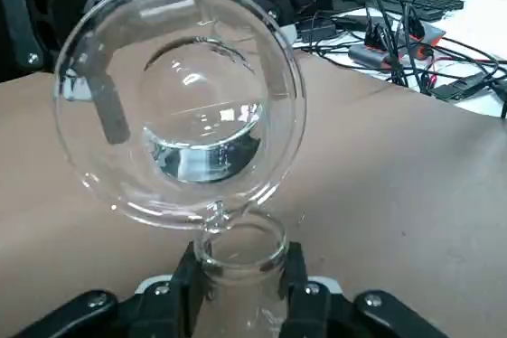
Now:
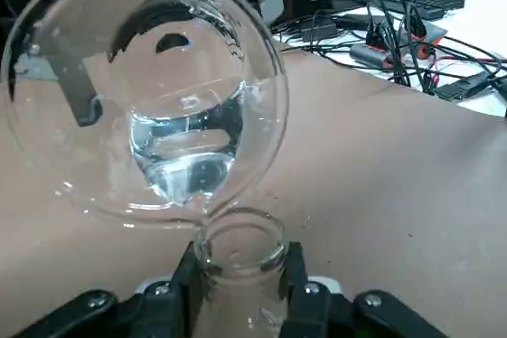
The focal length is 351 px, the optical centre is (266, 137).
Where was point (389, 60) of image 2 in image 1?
[387, 60]
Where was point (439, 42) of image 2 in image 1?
[437, 42]
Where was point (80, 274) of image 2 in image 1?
[77, 270]
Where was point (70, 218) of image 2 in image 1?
[68, 215]
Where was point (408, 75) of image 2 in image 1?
[406, 76]
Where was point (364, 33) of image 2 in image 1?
[363, 34]
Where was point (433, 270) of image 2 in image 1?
[425, 268]
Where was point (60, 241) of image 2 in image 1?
[58, 238]
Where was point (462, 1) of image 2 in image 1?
[461, 2]
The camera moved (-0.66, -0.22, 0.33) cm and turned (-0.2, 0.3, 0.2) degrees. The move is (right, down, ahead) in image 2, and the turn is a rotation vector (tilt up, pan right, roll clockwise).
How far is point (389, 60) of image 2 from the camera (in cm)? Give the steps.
Match in image 1: (387, 60)
Lens distortion: small
With the camera's turn undone = (387, 60) rotated by (0.2, -0.3, -0.2) degrees = (385, 58)
Parallax in x = 385 − 389 = -4 px, too small to triangulate
Depth ≈ 61.5 cm
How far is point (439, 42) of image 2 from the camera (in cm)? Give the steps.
Match in image 1: (437, 42)
Lens distortion: small
With the camera's turn undone = (437, 42) rotated by (0.2, -0.3, -0.2) degrees = (435, 40)
Parallax in x = 435 − 439 = -4 px, too small to triangulate
Depth ≈ 66.9 cm
